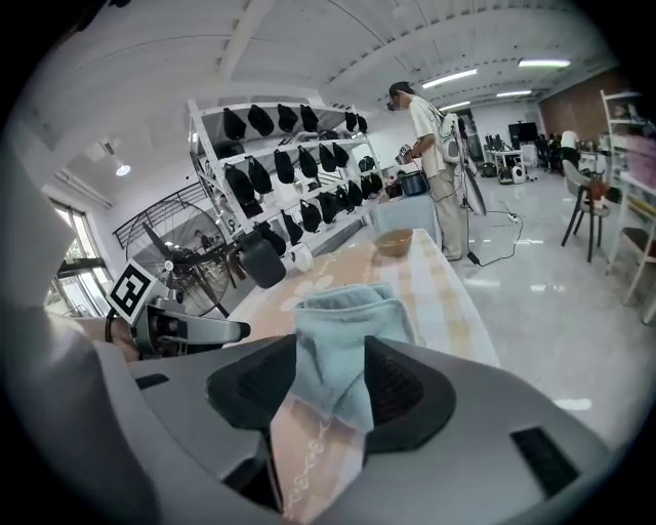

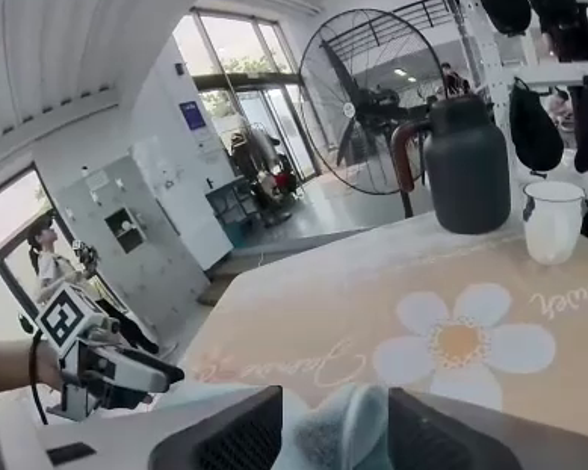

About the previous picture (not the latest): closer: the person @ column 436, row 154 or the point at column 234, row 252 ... point at column 234, row 252
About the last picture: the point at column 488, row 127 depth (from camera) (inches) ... 10.2
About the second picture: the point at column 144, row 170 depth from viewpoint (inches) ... 102.4
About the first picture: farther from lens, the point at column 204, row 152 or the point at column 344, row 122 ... point at column 344, row 122
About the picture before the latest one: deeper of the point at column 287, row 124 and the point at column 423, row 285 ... point at column 287, row 124
